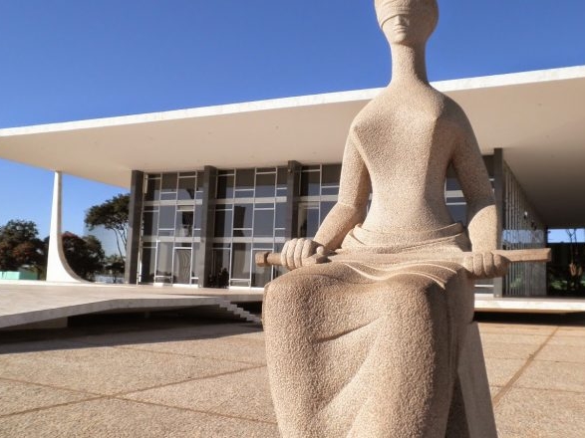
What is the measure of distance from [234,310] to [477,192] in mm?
10984

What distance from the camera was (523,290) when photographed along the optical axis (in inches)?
963

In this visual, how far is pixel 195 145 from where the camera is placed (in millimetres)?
20595

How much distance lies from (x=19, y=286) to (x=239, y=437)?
15030mm

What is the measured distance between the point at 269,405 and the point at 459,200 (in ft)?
51.6

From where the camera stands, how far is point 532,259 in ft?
8.36

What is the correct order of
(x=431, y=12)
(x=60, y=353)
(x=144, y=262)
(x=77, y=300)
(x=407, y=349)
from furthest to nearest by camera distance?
(x=144, y=262) → (x=77, y=300) → (x=60, y=353) → (x=431, y=12) → (x=407, y=349)

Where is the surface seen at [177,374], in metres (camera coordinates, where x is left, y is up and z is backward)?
(1.30, -1.77, -6.33)

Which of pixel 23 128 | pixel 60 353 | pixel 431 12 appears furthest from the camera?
pixel 23 128

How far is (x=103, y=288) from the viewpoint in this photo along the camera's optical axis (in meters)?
17.7

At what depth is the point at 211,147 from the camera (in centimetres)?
2080

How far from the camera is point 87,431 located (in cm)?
392

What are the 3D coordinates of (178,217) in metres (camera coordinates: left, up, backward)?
(5.14, 0.07, -25.24)

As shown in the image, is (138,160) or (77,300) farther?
(138,160)

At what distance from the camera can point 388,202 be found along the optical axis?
10.2 ft

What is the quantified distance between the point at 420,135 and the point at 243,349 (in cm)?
628

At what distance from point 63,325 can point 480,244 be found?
1026cm

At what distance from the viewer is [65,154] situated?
23.1m

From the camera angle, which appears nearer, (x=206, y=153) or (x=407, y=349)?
(x=407, y=349)

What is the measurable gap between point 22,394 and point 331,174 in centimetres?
1822

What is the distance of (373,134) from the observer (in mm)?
3227

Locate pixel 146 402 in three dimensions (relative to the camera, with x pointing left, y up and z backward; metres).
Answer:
(1.27, -1.61, -4.88)

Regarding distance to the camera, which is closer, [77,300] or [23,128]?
[77,300]
